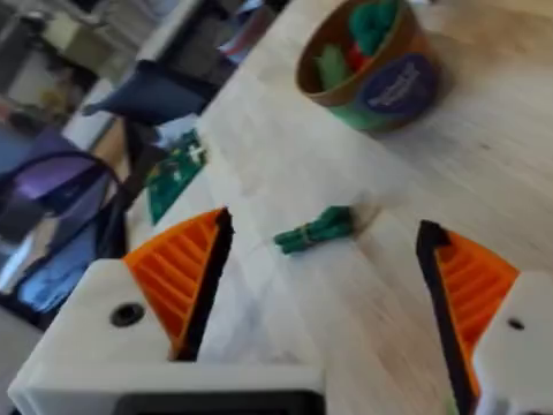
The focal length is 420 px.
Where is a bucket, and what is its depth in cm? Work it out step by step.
Pixel: (385, 96)
Edge pixels: (330, 110), (417, 22)
Apparent span = √((417 - 330)² + (110 - 22)²) = 124 px
Real span ≈ 11.5 cm
Depth = focal length · real span / apparent span = 420 · 11.5 / 124 = 39.0 cm
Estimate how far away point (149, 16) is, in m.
2.19
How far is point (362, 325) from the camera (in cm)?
37.8
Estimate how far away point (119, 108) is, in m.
1.50
